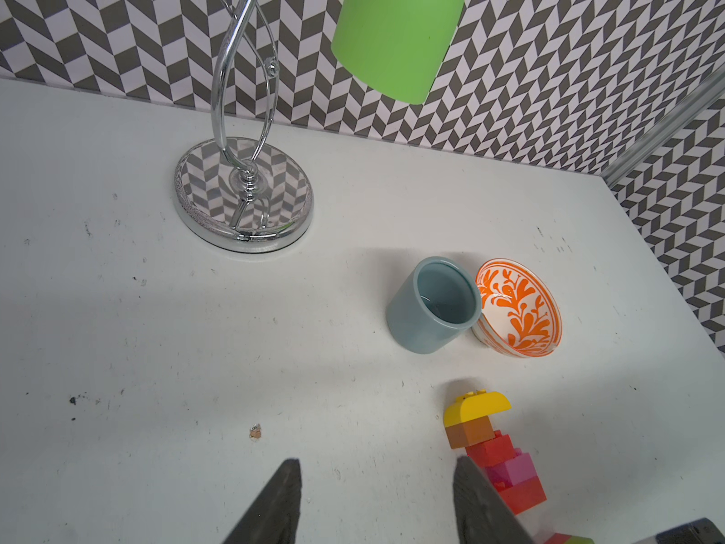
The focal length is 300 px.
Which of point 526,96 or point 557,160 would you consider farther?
point 557,160

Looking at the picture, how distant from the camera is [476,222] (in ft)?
1.59

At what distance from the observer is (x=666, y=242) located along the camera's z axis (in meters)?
0.68

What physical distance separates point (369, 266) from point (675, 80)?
0.70m

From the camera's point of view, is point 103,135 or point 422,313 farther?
point 103,135

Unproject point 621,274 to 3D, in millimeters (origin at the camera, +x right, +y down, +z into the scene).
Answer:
(465, 5, 550)

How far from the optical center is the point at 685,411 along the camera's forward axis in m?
0.42

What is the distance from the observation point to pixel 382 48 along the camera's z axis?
0.713 ft

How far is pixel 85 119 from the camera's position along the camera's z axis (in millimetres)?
344

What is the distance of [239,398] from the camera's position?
25.4 cm

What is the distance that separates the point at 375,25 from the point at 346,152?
0.25 meters

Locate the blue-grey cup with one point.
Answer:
[432, 306]

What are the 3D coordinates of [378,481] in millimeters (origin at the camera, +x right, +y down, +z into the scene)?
(14, 172, 256)

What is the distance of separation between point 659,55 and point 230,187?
2.370 feet

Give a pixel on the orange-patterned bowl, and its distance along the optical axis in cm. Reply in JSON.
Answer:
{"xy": [517, 311], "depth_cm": 38.4}

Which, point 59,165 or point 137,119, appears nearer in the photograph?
point 59,165

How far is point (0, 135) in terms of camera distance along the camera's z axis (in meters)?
0.30

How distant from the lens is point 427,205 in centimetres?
46.7

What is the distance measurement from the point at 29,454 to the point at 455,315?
353 mm
